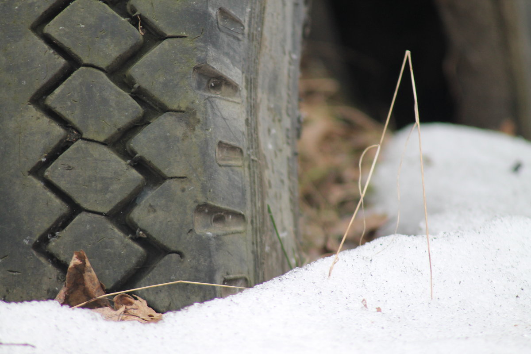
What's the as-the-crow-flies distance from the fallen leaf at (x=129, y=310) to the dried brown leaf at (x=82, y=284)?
Roughly 3.6 centimetres
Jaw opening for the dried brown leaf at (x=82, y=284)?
Roughly 3.1 centimetres
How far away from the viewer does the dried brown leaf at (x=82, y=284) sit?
Roughly 41.4 centimetres
